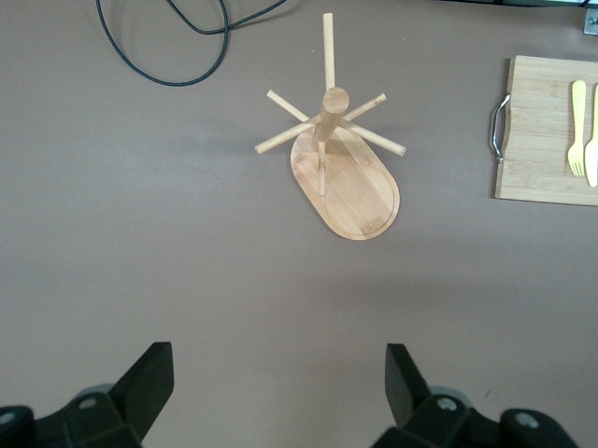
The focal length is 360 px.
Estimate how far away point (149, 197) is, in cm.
61.6
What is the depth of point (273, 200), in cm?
62.3
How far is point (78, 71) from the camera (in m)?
0.597
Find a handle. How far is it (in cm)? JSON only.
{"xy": [577, 89], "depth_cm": 60.1}
